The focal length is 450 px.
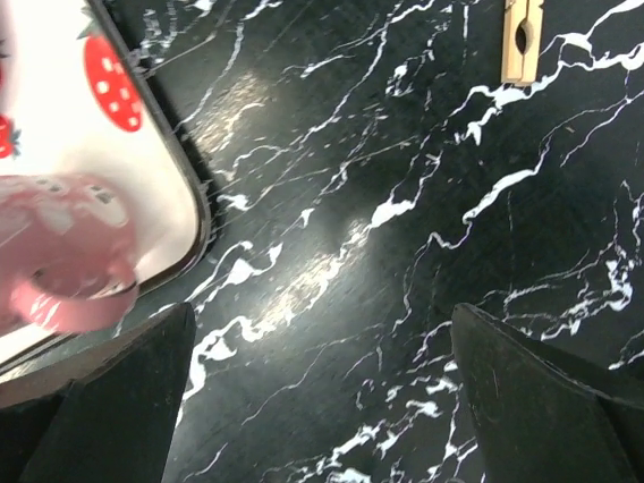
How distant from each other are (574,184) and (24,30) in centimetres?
36.8

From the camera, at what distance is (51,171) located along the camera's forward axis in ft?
1.040

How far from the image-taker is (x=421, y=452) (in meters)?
0.305

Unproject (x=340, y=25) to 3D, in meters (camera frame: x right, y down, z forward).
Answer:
(0.011, -0.130, 0.270)

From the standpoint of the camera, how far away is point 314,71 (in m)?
0.277

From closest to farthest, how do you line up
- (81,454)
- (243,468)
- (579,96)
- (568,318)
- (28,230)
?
(81,454), (28,230), (579,96), (568,318), (243,468)

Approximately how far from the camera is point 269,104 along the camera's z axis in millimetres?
285

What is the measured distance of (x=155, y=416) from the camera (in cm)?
11.4

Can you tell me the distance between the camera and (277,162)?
0.290m

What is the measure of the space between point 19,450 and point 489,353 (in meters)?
0.099

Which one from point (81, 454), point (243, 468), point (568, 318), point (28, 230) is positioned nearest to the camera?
point (81, 454)

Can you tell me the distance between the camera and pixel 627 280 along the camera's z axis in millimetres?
263

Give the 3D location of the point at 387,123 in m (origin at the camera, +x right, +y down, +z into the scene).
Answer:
(0.040, -0.073, 0.274)

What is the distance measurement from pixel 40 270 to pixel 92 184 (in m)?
0.091

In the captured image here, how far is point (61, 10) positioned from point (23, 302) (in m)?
0.202

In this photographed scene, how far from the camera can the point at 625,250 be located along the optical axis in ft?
0.854

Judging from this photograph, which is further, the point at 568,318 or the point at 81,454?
the point at 568,318

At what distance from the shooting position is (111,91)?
29.7 cm

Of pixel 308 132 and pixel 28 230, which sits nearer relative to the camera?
pixel 28 230

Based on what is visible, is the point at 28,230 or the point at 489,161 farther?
the point at 489,161

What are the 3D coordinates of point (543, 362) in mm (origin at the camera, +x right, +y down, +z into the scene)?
(46, 25, 90)

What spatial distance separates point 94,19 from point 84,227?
135 mm

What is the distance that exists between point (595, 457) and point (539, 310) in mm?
227
